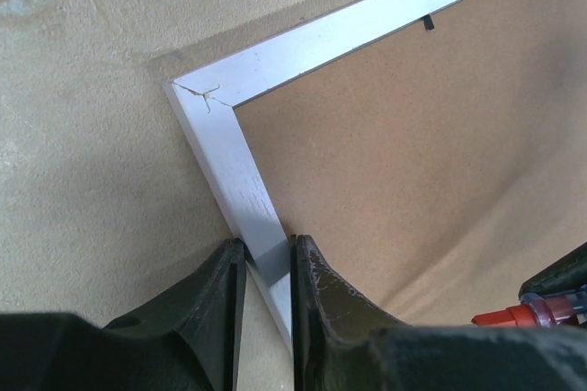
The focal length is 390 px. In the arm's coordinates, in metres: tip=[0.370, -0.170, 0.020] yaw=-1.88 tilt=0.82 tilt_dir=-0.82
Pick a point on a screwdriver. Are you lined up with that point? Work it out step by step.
Screwdriver: pixel (568, 307)
Spot straight below the gripper: (267, 243)
Offset right in the image ≈ 0.108 m
Offset up in the image ≈ -0.027 m
Image right, in the arm's axes = (cos(yaw), sin(yaw)) = (cos(-1.88), sin(-1.88)) = (-0.304, -0.953)
Image up, in the arm's axes = (-sin(yaw), cos(yaw)) = (0.953, -0.304)
Move = offset right × image right + offset up × image up = 0.108 × (-0.304, -0.953) + (-0.027) × (0.953, -0.304) = (-0.059, -0.095) m
Target = tip + move = (0.370, -0.170) + (-0.059, -0.095) = (0.311, -0.265) m
Distance to move = √((-0.059)² + (-0.095)²) = 0.112 m
Lined up (within 0.02 m)? 0.112 ≥ 0.02, so no
